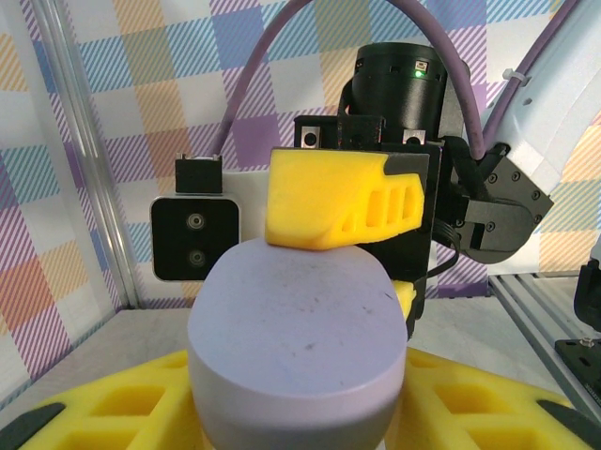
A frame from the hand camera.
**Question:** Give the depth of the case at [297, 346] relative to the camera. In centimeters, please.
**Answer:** 5.7 cm.

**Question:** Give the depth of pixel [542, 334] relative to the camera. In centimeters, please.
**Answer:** 50.2 cm.

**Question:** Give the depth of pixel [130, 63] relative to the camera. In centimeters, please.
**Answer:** 67.7 cm.

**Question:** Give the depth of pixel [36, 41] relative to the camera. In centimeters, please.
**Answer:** 64.3 cm.

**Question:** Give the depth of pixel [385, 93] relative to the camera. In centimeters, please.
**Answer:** 21.1 cm.

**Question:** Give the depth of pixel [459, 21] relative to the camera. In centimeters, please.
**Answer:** 57.2 cm.

